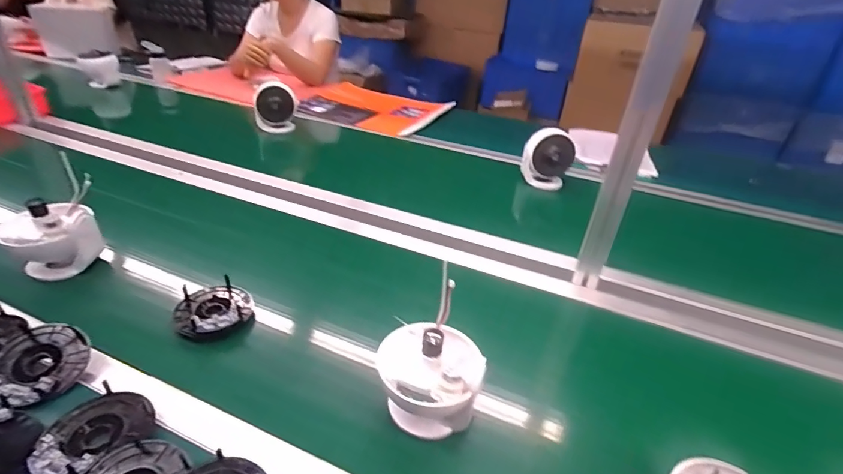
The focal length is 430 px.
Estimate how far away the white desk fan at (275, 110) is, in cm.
125.7
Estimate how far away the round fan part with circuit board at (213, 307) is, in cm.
62.0
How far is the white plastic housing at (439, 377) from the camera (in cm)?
50.1
